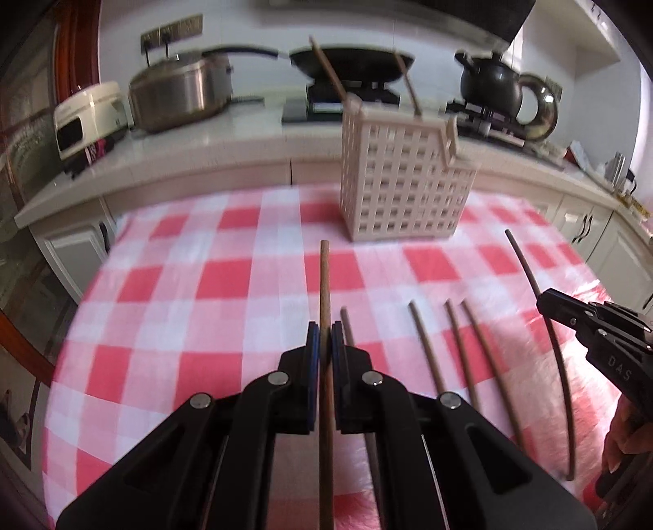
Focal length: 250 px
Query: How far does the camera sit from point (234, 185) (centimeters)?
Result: 37.5 centimeters
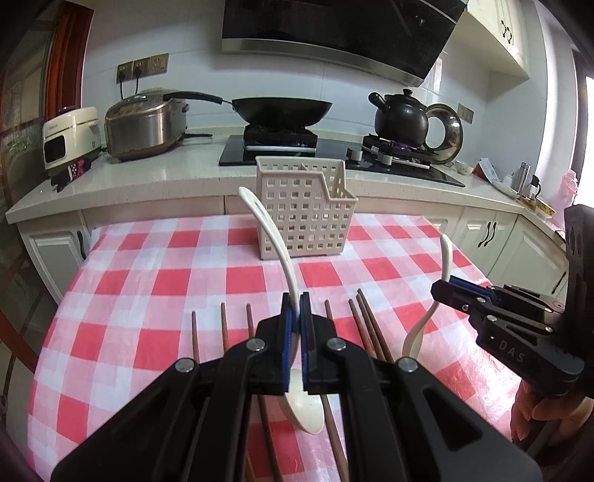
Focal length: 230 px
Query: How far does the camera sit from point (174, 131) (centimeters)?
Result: 57.8 centimeters
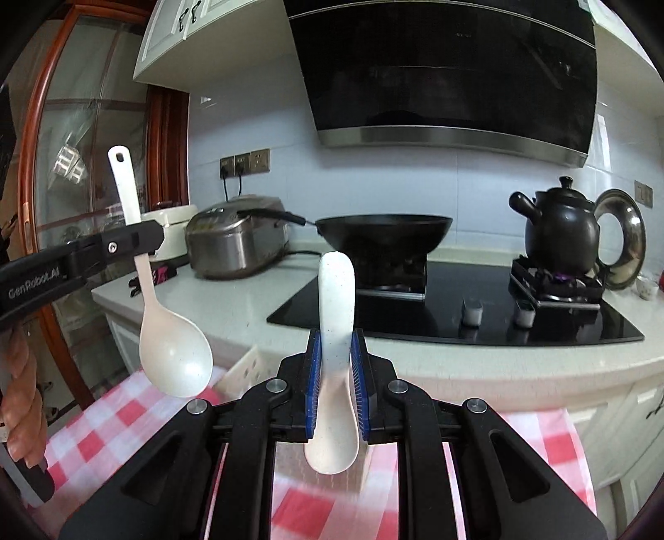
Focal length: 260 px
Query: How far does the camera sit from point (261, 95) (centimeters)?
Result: 82.0 centimeters
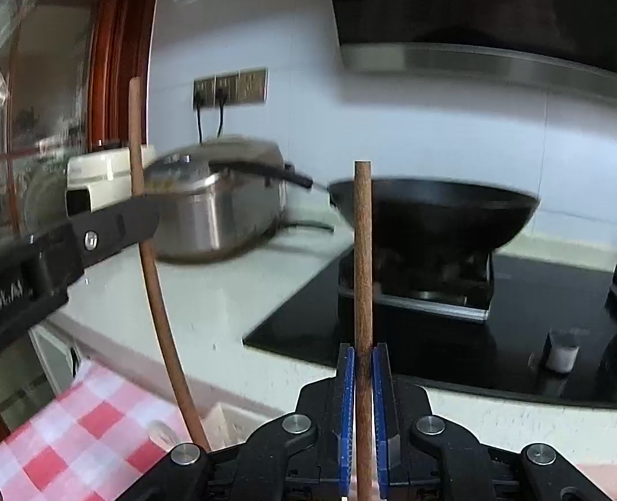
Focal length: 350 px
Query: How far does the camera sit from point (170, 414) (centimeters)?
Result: 39.9 centimeters
